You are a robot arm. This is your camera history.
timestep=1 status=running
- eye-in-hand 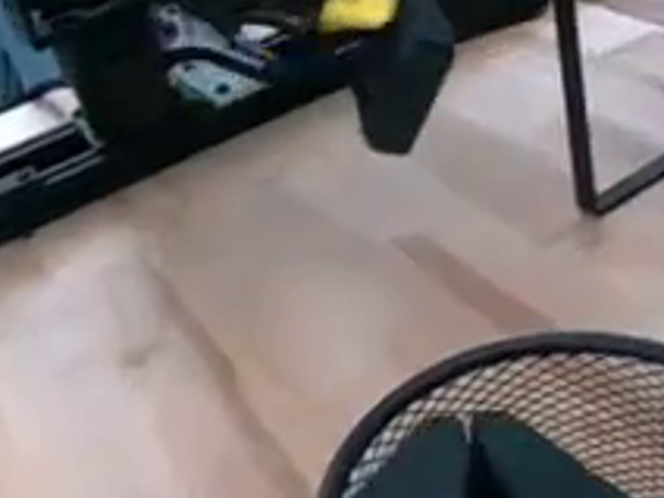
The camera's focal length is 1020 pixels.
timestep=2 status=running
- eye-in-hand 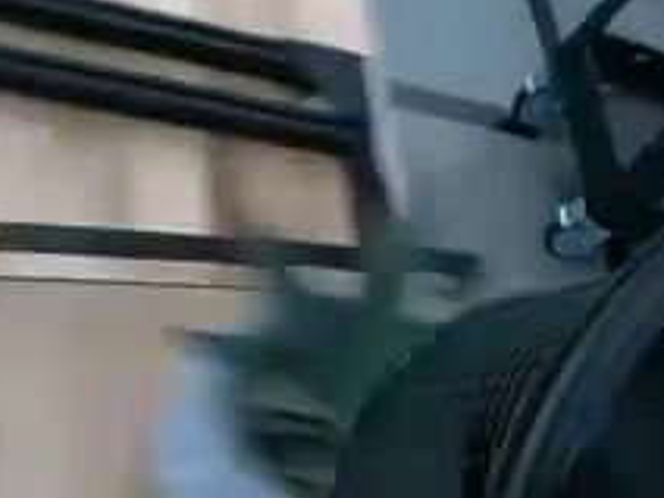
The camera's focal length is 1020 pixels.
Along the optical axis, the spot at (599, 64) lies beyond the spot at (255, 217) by 110.5cm.
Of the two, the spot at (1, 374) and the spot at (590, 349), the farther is the spot at (1, 374).
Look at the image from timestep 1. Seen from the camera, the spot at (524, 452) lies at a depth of 9.1cm.
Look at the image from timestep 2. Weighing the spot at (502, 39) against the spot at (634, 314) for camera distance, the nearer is the spot at (634, 314).
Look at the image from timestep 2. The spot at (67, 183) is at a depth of 58.6cm.
